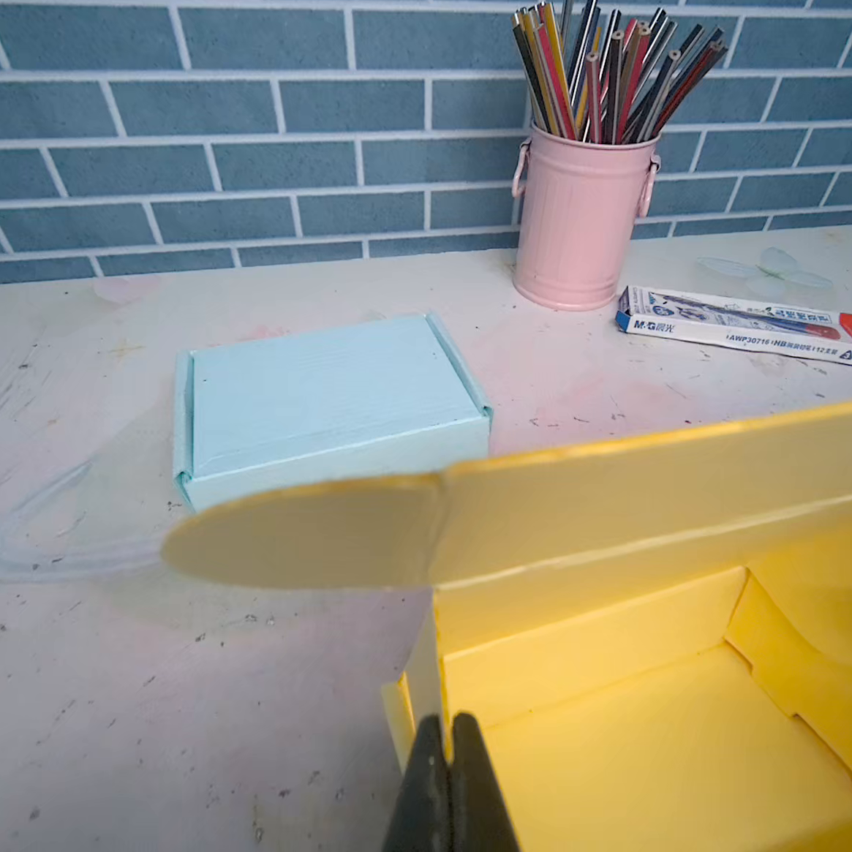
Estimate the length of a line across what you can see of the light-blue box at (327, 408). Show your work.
Real size ≈ 15.6 cm
Opposite edges: (174, 434), (476, 383)
Apparent size = √((476 - 174)² + (434 - 383)²) = 306 px
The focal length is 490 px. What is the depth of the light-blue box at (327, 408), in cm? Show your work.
Distance from the camera = focal length × real size / apparent size = 490 × 15.6 / 306 = 25.0 cm
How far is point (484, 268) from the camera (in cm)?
46.8
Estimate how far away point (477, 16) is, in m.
0.400
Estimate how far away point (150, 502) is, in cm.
26.7
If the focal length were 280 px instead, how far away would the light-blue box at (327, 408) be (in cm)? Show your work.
Distance from the camera = focal length × real size / apparent size = 280 × 15.6 / 306 = 14.3 cm
